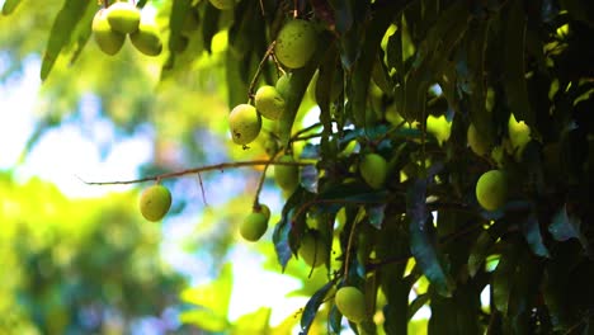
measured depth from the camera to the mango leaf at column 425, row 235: 8.5 ft.
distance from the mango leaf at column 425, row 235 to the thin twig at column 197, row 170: 1.4 ft.
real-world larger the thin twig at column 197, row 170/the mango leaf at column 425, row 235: The thin twig.
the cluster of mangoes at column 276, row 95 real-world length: 0.7 ft.
